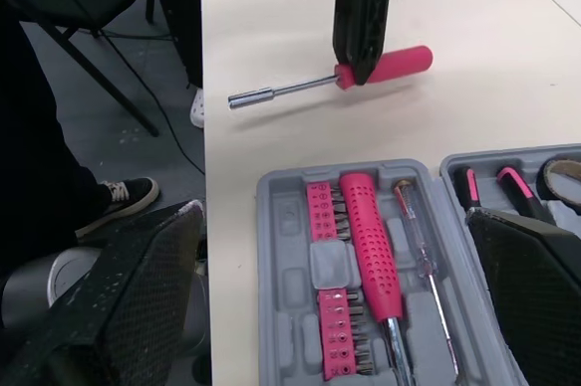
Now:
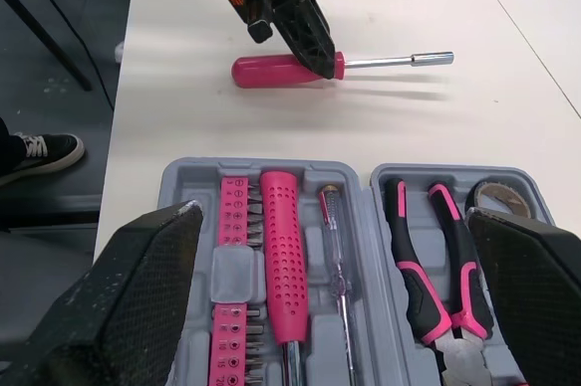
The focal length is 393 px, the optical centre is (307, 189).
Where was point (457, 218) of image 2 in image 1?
[530, 196]
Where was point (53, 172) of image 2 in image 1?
[135, 213]
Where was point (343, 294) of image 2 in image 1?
[430, 274]
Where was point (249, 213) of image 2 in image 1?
[335, 212]
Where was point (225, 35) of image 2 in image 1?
[287, 63]
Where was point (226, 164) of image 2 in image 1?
[309, 172]
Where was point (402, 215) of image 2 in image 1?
[475, 199]
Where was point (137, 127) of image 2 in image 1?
[226, 152]
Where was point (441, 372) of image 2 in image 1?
hidden
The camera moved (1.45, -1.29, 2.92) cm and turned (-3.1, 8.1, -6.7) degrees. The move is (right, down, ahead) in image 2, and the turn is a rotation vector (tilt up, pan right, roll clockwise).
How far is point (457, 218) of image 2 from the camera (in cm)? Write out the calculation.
Same point in image 1: (530, 196)
Lens distortion: small
Corrected for the turn = (530, 196) rotated by (3.1, -8.1, 6.7) degrees = (461, 196)
Parallax in y = 196 - 218 = -22 px
Pixels from centre = 196 - 189 = 7 px
Depth = (focal length * move down - pixels from centre * move ahead) / parallax = (393 * (-1.29) - 7 * 2.92) / (-22) = (-506.97 - 20.44) / (-22) = -527.41 / (-22) = 24.0 cm
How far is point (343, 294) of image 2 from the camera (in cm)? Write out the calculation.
Same point in image 1: (430, 274)
Lens distortion: small
Corrected for the turn = (430, 274) rotated by (3.1, -8.1, 6.7) degrees = (361, 260)
Parallax in y = 260 - 294 = -34 px
Pixels from centre = 260 - 189 = 71 px
Depth = (focal length * move down - pixels from centre * move ahead) / parallax = (393 * (-1.29) - 71 * 2.92) / (-34) = (-506.97 - 207.32) / (-34) = -714.29 / (-34) = 21.0 cm
